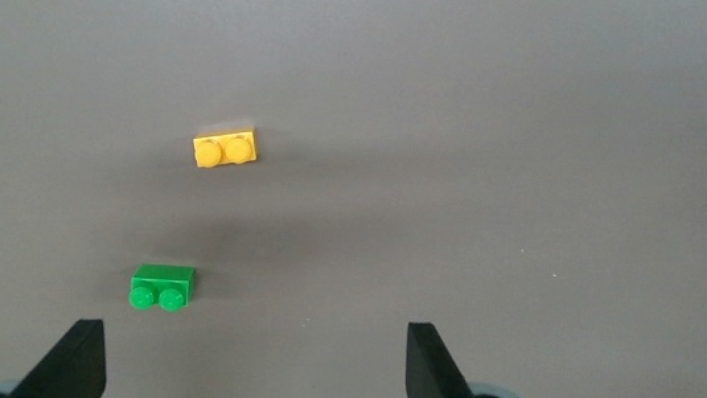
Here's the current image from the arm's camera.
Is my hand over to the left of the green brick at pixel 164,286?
No
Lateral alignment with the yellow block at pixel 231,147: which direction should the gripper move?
Left
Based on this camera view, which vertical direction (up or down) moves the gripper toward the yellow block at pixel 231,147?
Up
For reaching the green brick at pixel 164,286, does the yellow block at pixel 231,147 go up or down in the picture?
Down
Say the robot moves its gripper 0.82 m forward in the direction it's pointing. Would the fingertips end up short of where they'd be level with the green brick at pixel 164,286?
No
